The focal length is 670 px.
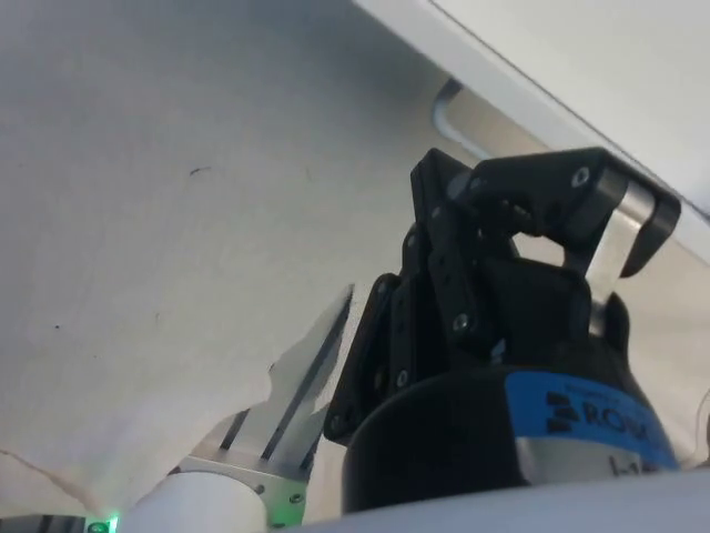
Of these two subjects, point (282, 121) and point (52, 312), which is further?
point (52, 312)

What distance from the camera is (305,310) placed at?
572 millimetres

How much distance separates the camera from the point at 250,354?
58.1 centimetres

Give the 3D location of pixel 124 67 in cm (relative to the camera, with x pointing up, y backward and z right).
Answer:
(14.2, -45.7, -15.6)

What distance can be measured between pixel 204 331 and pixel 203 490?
0.471ft

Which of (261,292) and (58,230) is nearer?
(58,230)

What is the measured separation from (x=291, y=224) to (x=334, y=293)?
0.07 meters

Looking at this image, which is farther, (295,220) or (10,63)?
(295,220)

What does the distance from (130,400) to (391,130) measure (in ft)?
1.03

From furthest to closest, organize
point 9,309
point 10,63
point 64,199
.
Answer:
point 9,309
point 64,199
point 10,63

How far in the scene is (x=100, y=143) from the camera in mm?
478

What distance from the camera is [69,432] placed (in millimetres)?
583

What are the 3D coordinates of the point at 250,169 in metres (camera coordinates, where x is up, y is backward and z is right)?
(0.082, -0.506, -0.080)

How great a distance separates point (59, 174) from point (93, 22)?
0.11 metres

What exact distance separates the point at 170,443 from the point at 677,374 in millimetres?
492

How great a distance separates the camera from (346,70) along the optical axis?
484 millimetres

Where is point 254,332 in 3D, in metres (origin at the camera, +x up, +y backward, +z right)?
(-0.046, -0.572, -0.087)

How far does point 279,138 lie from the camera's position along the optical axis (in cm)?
49.9

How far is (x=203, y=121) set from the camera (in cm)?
48.3

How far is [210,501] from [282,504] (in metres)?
0.09

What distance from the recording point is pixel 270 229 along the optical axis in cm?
53.1

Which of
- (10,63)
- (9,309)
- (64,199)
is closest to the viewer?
(10,63)

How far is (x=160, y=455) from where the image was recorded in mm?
596
